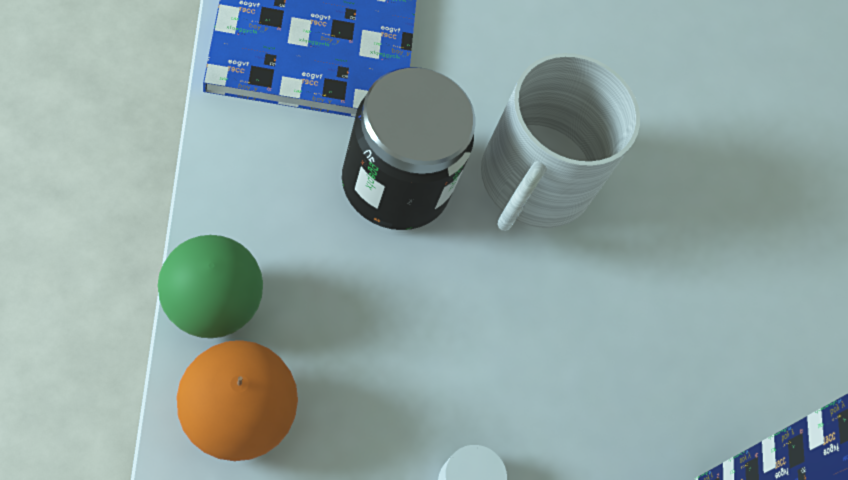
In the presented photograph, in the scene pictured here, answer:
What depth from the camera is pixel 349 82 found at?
0.807 meters

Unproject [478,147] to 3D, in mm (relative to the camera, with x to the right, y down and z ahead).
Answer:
(41, -70, 820)

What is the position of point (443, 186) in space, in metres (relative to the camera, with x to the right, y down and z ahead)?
(0.013, -0.036, 0.725)

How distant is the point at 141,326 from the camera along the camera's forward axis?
1.472 metres

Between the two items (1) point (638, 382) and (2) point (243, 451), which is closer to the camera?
(2) point (243, 451)

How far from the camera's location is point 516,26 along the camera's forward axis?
0.876m

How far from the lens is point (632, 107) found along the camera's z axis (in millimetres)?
747

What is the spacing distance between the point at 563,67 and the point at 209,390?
1.093 ft

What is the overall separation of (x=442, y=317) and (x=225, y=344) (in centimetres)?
16.4

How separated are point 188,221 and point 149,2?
1.048 meters

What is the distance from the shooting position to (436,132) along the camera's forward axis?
703 millimetres

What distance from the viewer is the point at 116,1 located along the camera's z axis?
1.686m

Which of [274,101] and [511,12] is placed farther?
[511,12]

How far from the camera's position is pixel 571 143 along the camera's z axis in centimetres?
83.3

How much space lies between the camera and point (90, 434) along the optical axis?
1399 mm

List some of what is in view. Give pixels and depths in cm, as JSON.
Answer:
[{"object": "ball", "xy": [210, 286], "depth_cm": 66.4}]

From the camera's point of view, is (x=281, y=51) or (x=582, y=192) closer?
(x=582, y=192)

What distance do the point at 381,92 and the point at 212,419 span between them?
236 millimetres
